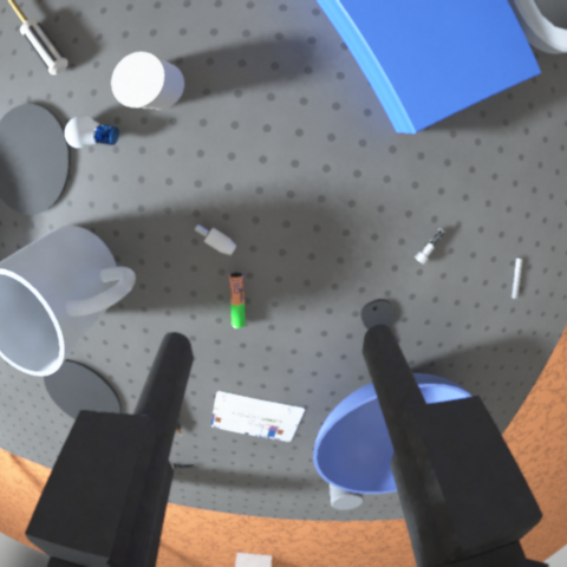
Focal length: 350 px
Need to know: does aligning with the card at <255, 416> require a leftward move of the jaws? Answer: yes
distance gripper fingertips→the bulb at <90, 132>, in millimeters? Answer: 195 mm
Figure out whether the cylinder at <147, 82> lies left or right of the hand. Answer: left
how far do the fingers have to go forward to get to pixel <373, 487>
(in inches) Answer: 3.0 in
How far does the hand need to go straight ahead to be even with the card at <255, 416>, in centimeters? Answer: 13.1 cm
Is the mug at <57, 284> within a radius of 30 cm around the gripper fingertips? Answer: yes
